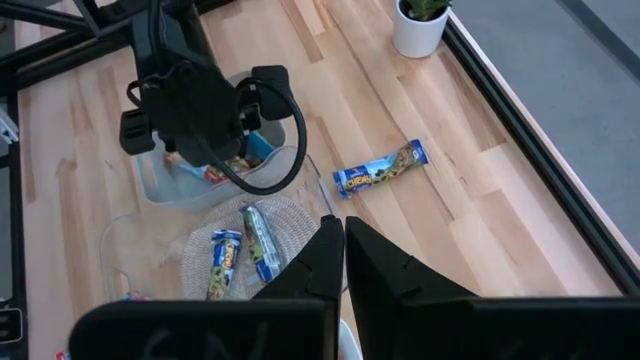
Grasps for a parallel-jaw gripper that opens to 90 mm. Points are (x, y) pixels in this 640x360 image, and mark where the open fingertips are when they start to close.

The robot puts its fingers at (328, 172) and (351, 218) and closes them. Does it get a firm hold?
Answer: No

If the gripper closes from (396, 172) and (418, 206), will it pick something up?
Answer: No

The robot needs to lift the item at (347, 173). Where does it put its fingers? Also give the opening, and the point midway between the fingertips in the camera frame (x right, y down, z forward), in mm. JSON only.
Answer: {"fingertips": [[374, 154], [390, 187]], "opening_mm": 54, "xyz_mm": [89, -10, 451]}

